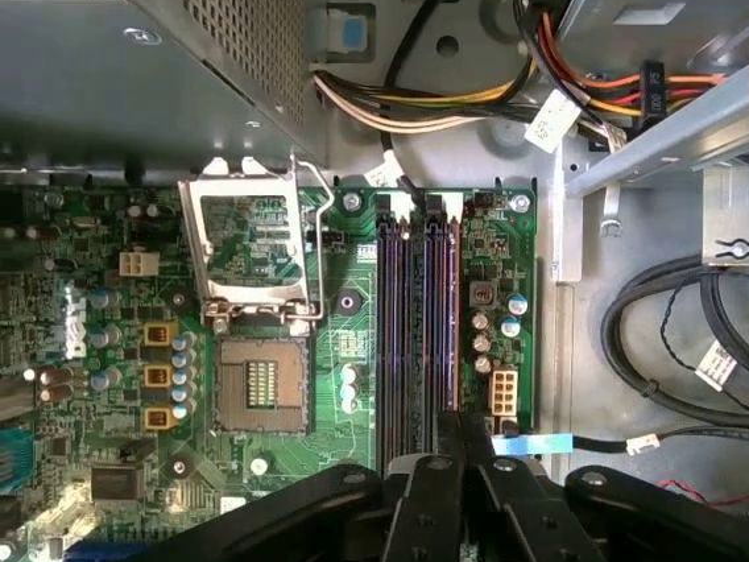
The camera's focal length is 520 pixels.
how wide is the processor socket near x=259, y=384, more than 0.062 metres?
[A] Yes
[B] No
B
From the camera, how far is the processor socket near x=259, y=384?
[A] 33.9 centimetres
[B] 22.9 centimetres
B
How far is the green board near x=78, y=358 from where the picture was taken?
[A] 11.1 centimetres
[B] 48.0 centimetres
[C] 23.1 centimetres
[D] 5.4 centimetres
C
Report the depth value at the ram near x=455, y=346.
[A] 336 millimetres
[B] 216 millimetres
B
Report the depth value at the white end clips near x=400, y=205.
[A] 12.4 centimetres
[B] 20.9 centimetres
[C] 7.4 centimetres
B
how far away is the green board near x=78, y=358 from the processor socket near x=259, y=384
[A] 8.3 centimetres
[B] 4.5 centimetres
A
